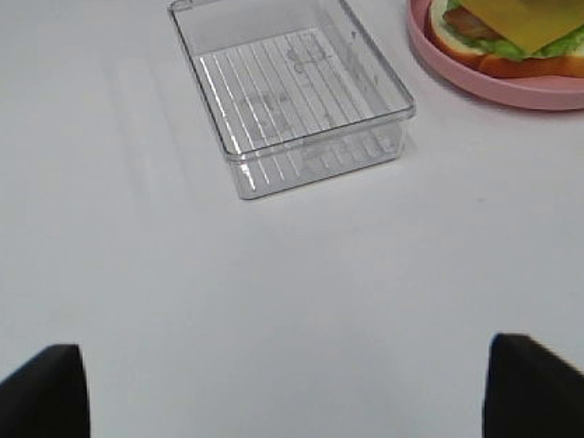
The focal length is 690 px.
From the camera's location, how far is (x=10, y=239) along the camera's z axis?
0.463 metres

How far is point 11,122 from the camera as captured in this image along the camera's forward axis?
0.539 m

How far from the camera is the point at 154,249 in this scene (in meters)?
0.453

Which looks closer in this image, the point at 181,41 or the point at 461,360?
the point at 461,360

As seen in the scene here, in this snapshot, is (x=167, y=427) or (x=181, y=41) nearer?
(x=167, y=427)

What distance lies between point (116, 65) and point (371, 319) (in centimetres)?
32.0

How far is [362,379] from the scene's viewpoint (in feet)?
1.273

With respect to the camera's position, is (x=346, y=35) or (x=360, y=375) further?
(x=346, y=35)

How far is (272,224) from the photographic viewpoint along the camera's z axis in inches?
18.22

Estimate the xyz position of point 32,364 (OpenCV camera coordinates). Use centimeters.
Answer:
(-4.0, 2.2, 10.7)

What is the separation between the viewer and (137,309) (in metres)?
0.424

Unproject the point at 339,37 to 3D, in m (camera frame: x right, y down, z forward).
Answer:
(0.039, -0.148, 0.559)

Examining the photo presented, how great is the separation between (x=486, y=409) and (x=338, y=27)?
1.552 ft

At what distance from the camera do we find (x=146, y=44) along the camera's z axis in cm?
59.7

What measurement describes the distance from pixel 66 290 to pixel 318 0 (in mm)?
315

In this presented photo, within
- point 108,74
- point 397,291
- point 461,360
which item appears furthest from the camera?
point 108,74

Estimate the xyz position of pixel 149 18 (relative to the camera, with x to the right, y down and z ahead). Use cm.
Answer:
(-12.9, -18.1, 62.1)

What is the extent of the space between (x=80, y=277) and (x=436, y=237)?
23.0 centimetres

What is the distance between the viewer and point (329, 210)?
18.45 inches

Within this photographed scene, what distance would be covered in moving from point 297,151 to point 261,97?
10.3cm

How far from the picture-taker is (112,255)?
0.451m

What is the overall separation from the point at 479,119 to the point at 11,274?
34.7 cm

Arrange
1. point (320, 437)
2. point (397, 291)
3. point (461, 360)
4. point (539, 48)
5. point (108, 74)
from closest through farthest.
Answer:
1. point (320, 437)
2. point (461, 360)
3. point (397, 291)
4. point (539, 48)
5. point (108, 74)
